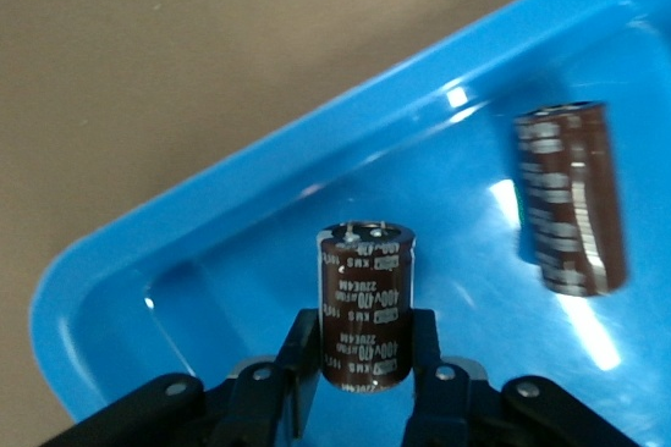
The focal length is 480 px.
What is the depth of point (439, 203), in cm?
17.5
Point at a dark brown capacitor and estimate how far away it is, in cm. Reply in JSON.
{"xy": [364, 258], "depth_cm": 12.8}
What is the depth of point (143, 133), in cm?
17.4
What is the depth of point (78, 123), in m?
0.173
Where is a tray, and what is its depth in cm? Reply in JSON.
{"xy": [661, 29], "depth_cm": 16.3}
